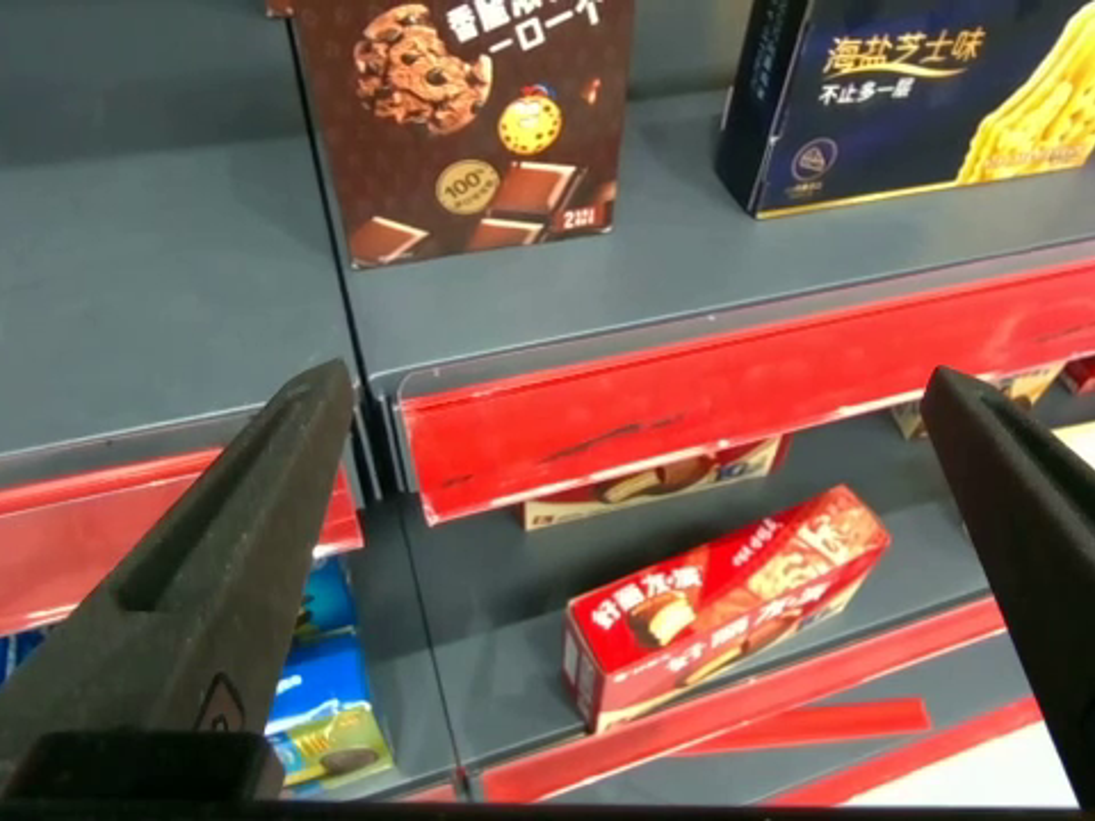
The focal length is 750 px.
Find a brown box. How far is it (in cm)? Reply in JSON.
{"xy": [468, 90], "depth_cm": 19.0}
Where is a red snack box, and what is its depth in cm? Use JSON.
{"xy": [667, 626], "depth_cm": 46.5}
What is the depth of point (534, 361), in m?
0.208
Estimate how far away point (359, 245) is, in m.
0.214
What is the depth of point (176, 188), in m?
0.241
